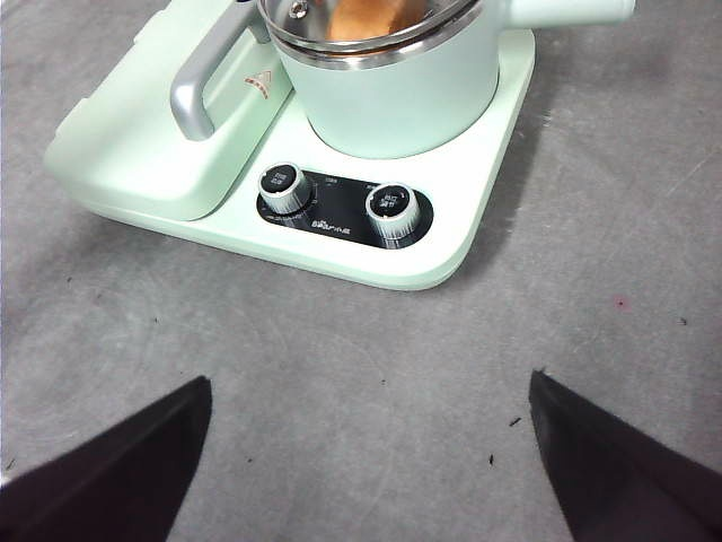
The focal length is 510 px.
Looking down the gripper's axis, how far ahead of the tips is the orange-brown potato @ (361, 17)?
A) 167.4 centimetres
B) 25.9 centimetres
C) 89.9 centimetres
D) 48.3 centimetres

B

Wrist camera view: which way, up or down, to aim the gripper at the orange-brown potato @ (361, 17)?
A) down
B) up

B

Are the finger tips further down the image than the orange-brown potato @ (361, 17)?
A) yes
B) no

A

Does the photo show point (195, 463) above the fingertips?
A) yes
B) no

B

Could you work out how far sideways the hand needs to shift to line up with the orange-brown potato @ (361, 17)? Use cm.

0.6 centimetres left.

